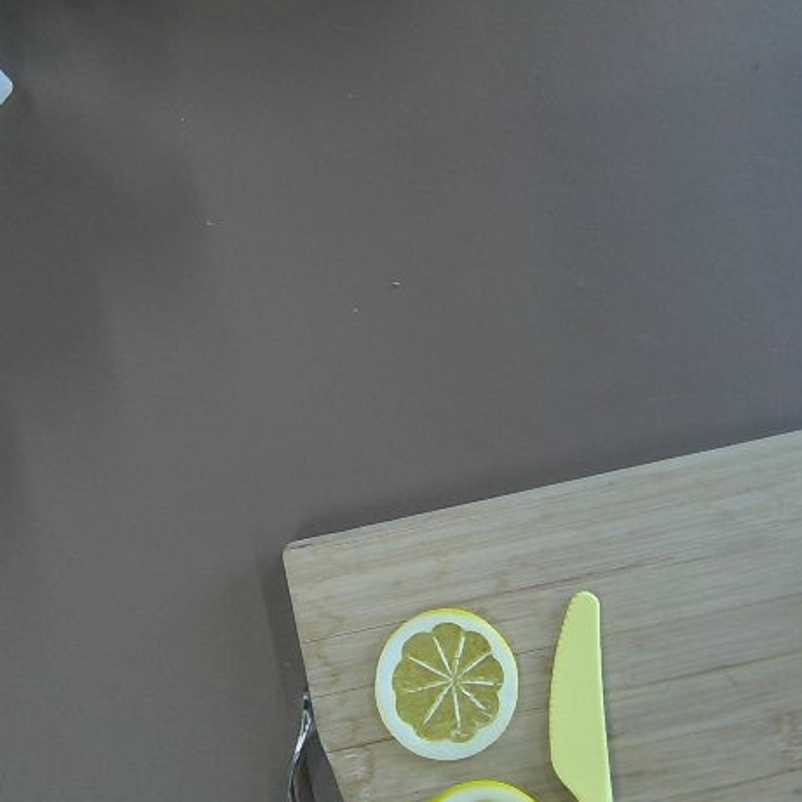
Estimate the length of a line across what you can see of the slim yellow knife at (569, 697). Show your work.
Actual size ≈ 2.1 cm
Edge pixels: (550, 699), (603, 696)
Apparent size = √((603 - 550)² + (699 - 696)²) = 53 px
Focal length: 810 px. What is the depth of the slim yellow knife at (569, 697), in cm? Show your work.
Distance = focal length · actual size / apparent size = 810 · 2.1 / 53 = 32.1 cm
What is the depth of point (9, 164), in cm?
38.3
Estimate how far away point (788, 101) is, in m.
0.376
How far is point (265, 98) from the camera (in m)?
0.384
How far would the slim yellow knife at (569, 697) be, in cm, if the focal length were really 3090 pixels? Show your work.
Distance = focal length · actual size / apparent size = 3090 · 2.1 / 53 = 122.4 cm
